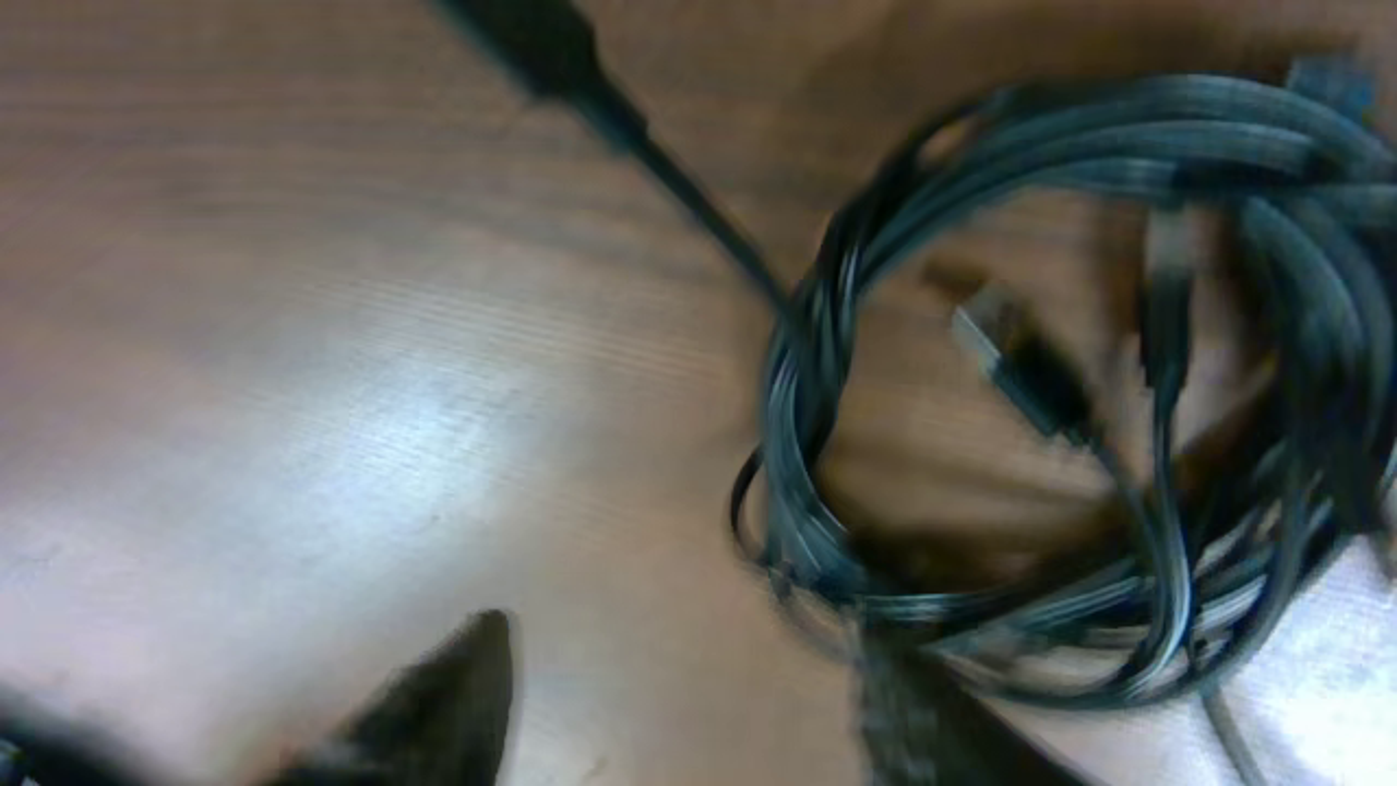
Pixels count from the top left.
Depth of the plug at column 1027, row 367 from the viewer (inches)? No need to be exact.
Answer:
about 6 in
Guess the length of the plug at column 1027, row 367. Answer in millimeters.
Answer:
about 37 mm
